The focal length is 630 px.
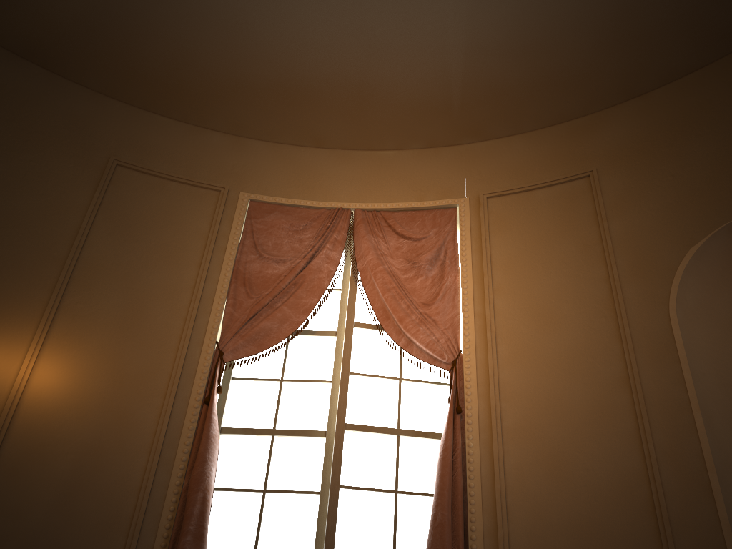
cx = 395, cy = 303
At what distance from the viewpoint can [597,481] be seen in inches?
108

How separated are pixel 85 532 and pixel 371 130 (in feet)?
9.23

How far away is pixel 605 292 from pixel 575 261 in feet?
0.88

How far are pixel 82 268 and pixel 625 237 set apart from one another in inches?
113

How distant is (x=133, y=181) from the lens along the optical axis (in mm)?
3757

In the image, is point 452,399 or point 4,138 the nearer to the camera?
point 452,399

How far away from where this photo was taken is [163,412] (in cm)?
306

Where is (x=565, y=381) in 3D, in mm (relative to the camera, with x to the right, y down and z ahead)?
(821, 375, 3067)

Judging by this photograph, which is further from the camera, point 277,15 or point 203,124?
point 203,124

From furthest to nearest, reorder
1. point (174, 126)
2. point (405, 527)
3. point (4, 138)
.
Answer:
1. point (174, 126)
2. point (4, 138)
3. point (405, 527)

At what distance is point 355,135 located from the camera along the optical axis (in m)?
4.19

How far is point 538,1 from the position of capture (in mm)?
3395

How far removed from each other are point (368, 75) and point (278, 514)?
8.32ft

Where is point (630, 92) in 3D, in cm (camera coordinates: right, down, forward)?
(142, -128, 384)

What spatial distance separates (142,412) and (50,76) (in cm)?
224

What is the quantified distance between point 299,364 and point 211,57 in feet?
6.19

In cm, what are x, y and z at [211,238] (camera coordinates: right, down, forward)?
(-107, -38, 370)

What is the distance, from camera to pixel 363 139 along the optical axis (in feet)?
13.8

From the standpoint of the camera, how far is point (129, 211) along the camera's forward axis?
3640mm

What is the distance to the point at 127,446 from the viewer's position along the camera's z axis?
295 cm

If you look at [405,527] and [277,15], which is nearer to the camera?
[405,527]

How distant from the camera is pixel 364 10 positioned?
3.47 metres

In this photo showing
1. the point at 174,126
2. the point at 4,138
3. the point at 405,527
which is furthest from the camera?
the point at 174,126
